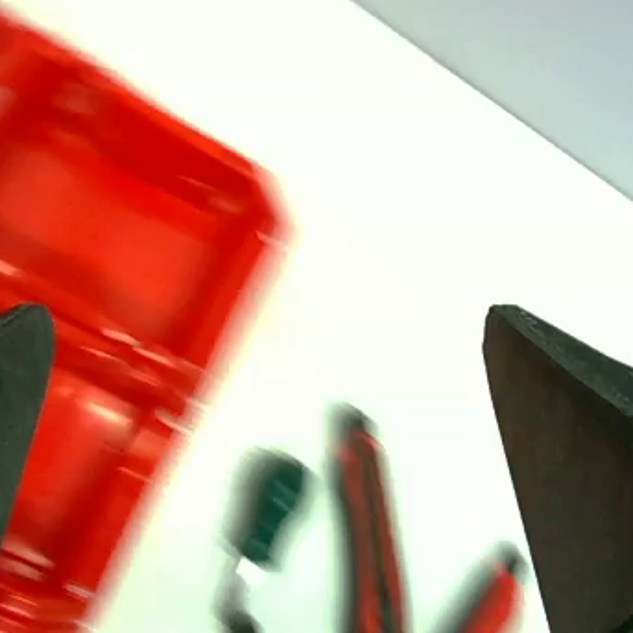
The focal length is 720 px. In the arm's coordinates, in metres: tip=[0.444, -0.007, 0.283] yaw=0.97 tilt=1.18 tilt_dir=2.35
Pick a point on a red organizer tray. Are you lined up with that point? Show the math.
Red organizer tray: pixel (52, 189)
Going straight down, the gripper lands at: (82, 388)
Gap right in the image ≈ -0.024 m
Gap up in the image ≈ 0.113 m
Image right, in the arm's axes = (cos(yaw), sin(yaw)) = (cos(0.97), sin(0.97)) = (0.565, 0.825)
Image up, in the arm's axes = (-sin(yaw), cos(yaw)) = (-0.825, 0.565)
Move = gap right · image right + gap up · image up = -0.024 · (0.565, 0.825) + 0.113 · (-0.825, 0.565) = (-0.107, 0.044) m
Goal = tip + move = (0.444, -0.007) + (-0.107, 0.044) = (0.337, 0.037) m
Length of the move = √((-0.107)² + 0.044²) = 0.116 m
Lined up (within 0.02 m)? 0.116 ≥ 0.02, so no
